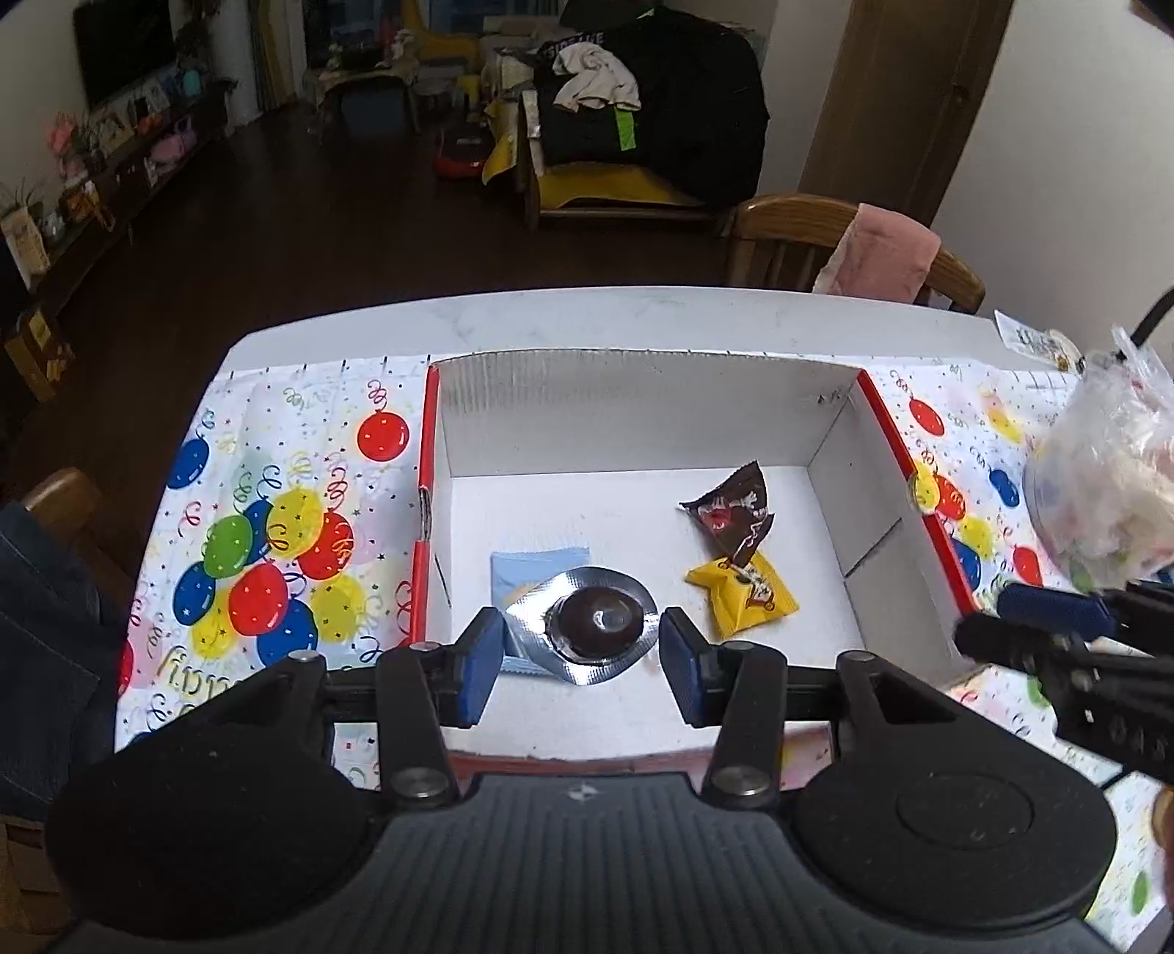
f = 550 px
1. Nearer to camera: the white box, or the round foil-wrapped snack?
The round foil-wrapped snack
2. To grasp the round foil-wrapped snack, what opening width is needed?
4.0 cm
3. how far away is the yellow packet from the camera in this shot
32.1 cm
